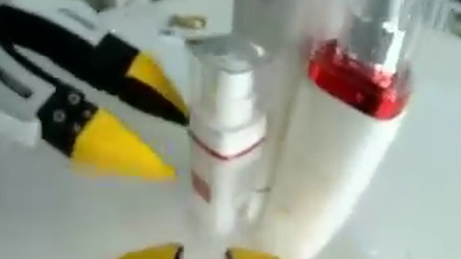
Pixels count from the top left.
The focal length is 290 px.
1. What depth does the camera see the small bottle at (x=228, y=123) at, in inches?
Roughly 4.5 inches
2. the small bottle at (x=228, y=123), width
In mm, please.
Roughly 33 millimeters
